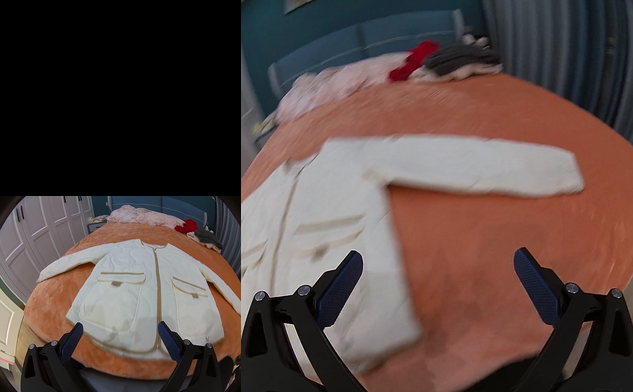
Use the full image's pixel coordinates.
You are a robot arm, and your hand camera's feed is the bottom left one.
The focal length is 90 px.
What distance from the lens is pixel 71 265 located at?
37.1 centimetres

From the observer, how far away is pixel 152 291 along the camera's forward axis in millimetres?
270

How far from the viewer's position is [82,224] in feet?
4.07

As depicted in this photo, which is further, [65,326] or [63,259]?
[63,259]

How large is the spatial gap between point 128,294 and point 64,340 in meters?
0.21

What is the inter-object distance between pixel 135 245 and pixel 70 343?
514mm

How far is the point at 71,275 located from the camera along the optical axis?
365 millimetres

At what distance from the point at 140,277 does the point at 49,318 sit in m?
0.35

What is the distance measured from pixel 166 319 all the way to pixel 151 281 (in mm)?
139

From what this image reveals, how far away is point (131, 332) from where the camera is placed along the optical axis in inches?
7.98

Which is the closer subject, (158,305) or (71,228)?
(158,305)

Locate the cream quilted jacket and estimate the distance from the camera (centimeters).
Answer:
(143, 292), 26.9 centimeters

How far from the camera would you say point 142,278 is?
0.994 feet

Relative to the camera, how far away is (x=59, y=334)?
21.7 centimetres

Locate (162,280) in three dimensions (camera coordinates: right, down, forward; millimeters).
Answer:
(144, -57, 297)

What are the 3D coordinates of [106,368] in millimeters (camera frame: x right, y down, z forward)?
(-35, 173, 178)

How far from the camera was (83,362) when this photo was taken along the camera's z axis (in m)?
0.19
